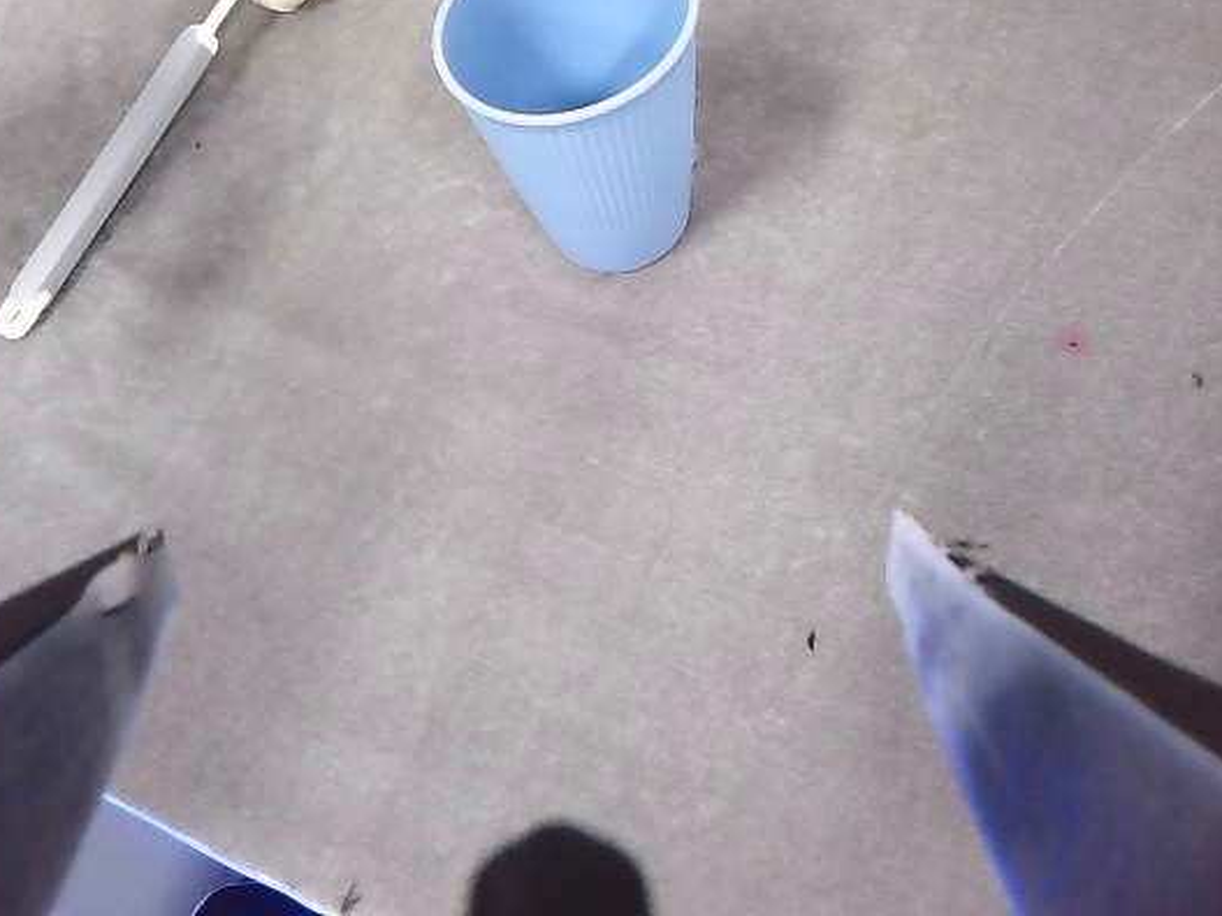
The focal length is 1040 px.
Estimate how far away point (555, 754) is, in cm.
32.7
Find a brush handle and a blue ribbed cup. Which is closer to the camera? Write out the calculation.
Brush handle: pixel (47, 267), depth ~ 45.2 cm
Blue ribbed cup: pixel (562, 35), depth ~ 36.5 cm
Comparison: 36.5 < 45.2
Closer to the camera: blue ribbed cup
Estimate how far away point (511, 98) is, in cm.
37.5
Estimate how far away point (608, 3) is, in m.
0.352
